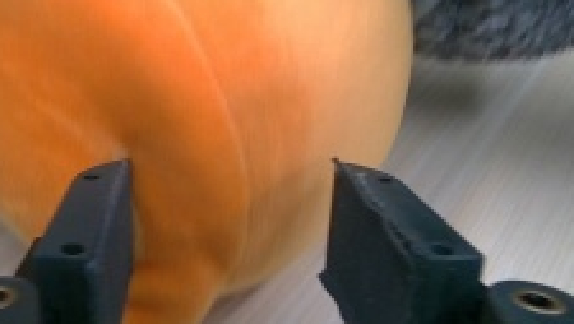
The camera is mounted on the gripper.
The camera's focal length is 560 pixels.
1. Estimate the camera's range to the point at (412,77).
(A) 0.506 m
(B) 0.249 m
(B)
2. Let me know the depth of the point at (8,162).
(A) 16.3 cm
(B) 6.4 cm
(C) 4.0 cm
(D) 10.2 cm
(D)
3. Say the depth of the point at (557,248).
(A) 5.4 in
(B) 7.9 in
(B)
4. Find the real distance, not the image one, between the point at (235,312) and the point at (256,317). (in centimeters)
0.6 cm
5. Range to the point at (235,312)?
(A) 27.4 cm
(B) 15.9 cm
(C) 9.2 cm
(B)
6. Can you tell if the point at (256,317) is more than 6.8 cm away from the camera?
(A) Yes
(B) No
(A)
